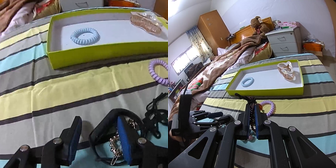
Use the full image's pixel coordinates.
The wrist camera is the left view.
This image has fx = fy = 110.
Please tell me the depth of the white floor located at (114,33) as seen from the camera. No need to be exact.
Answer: 222mm.
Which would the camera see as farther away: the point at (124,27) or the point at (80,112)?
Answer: The point at (124,27).
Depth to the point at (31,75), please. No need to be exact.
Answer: 177mm.
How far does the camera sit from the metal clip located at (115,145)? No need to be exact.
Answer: 107mm.
